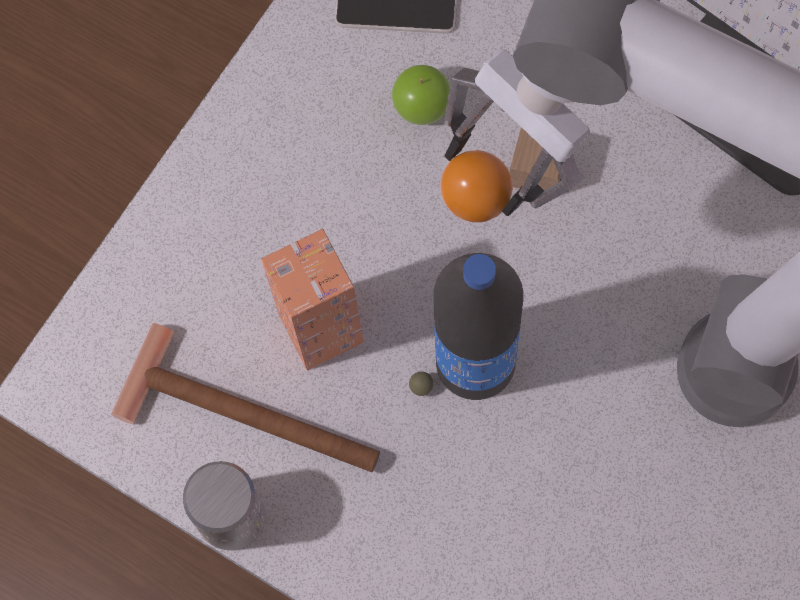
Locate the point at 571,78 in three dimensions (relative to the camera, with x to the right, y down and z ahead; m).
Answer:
(0.140, -0.180, 1.427)

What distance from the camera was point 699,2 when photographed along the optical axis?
1.936 meters

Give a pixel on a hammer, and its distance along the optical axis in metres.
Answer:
[227,405], 1.894 metres

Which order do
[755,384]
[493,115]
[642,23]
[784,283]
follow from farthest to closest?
1. [493,115]
2. [755,384]
3. [784,283]
4. [642,23]

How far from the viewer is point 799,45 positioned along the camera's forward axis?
1859 mm

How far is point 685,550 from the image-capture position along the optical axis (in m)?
1.856

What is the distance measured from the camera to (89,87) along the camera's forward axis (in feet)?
9.915

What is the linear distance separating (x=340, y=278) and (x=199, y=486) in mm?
257

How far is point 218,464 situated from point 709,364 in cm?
50.8

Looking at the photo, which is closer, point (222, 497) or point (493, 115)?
point (222, 497)

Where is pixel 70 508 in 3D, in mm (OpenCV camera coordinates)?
(-525, 332, 2795)

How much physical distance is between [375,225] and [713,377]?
429 mm

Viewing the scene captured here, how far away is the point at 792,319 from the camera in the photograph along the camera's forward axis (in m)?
1.607

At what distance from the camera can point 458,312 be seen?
1677 millimetres

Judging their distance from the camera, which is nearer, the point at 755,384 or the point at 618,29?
the point at 618,29

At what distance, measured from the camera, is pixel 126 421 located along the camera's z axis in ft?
6.269

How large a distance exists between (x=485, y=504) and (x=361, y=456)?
5.61 inches

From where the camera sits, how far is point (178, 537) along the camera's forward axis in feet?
9.104

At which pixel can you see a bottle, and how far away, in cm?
(477, 325), 168.0 cm
